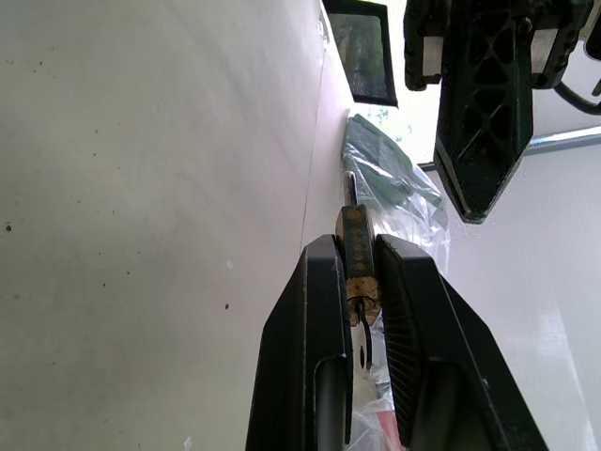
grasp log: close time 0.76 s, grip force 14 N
Depth reading at point [283, 118]? Answer in cm.
36.9
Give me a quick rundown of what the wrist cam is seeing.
Black gripper jaws are holding a small padlock with a brass-coloured and dark body over a pale, speckled surface. Behind it there's some clear crinkled plastic, with a dark-framed panel near the top. Another black mechanical part hangs in at the upper right, against a white wall.
Can you tell if the brass padlock @ [355, 231] is more than 20 cm away from the camera? Yes or no?
no
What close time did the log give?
0.76 s
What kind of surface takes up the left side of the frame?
A pale off-white surface with dark specks
Length of the straight line joining point [247, 21] and point [53, 80]? Answer in cm.
21.9
Give an estimate of the distance between the point @ [349, 186] and the brass padlock @ [355, 231]. Answer in cm.
5.4
